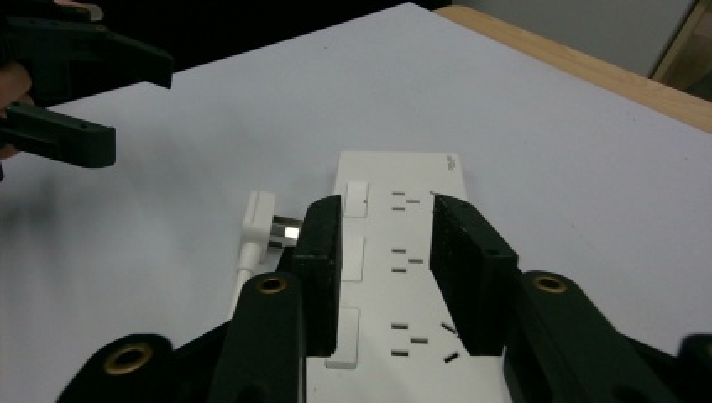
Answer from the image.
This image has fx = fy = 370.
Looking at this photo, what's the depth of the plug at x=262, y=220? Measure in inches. 8.3 in.
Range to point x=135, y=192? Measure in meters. 0.276 m.
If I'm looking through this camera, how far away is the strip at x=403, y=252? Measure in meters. 0.203 m.
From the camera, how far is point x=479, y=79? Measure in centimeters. 37.1 cm.
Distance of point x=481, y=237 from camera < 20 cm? Yes.
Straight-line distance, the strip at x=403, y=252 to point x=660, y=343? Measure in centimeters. 13.9 cm.
